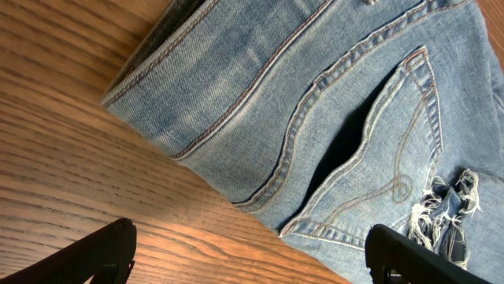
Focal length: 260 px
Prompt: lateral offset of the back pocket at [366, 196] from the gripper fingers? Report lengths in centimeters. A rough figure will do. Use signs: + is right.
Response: +8

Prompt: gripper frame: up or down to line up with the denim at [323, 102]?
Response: up

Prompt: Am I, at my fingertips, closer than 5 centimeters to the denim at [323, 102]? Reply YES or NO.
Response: NO

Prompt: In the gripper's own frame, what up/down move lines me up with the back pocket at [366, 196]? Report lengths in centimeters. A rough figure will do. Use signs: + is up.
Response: -4

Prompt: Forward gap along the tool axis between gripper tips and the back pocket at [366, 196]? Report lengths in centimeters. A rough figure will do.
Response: 7

